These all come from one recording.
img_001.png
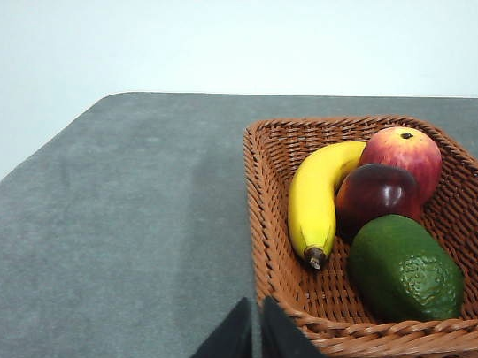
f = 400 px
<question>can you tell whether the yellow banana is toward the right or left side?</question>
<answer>right</answer>
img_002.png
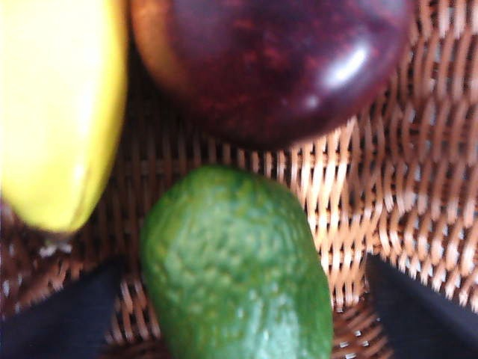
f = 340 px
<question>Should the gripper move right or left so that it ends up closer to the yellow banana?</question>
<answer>left</answer>
